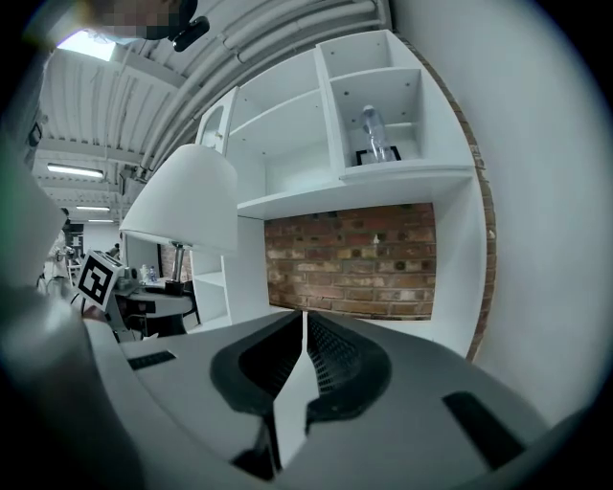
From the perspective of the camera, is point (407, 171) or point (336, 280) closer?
point (407, 171)

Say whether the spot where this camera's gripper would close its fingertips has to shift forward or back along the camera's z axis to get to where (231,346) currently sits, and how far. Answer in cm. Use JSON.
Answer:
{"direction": "back", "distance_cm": 5.3}

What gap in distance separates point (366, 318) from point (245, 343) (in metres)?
0.630

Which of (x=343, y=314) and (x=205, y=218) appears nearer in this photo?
(x=205, y=218)

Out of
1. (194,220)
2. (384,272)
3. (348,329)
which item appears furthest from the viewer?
(384,272)

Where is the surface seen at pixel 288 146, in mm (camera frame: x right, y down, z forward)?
(-85, -425, 573)

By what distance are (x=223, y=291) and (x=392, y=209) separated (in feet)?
2.925

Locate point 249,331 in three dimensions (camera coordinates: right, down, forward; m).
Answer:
(-0.032, 0.049, 0.069)

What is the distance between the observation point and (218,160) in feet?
0.664

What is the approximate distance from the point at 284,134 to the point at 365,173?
425 mm

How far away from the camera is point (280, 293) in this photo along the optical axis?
72.9cm

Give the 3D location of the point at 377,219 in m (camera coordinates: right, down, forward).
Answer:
(0.273, -0.089, 0.530)

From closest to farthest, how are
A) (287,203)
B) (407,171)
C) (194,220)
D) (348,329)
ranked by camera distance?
(348,329), (194,220), (407,171), (287,203)

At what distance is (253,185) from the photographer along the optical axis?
59.3 cm

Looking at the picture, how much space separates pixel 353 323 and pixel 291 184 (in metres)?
0.618

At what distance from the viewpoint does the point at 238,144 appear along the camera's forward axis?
1.635 feet

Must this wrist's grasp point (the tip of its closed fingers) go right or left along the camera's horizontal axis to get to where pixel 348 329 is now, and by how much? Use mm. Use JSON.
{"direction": "right", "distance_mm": 30}

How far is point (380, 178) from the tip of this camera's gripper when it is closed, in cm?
27.5

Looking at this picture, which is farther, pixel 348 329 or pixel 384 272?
pixel 384 272

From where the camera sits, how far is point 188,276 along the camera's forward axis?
118.9 centimetres

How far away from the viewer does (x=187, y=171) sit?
0.157m

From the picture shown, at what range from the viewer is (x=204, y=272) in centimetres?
60.7

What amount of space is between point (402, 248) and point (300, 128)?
59.7cm

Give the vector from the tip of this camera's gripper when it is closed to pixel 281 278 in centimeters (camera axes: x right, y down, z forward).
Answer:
(-13.1, 13.6, 61.6)

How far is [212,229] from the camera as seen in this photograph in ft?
0.606

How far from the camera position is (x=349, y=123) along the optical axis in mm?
438

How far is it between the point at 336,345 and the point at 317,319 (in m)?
0.025
